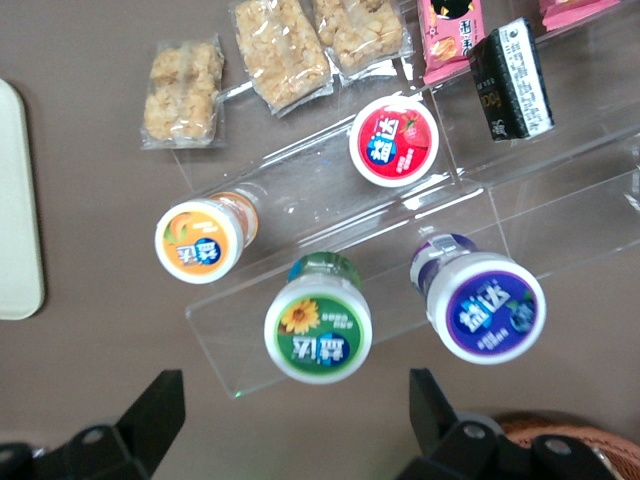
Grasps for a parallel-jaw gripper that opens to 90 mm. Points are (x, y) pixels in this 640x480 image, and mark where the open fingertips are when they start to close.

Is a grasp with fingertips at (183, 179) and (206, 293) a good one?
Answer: Yes

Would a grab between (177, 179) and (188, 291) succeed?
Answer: Yes

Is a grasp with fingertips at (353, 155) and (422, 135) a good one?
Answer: No

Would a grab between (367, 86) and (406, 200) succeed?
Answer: Yes

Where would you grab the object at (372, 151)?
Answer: [[368, 90], [406, 196]]

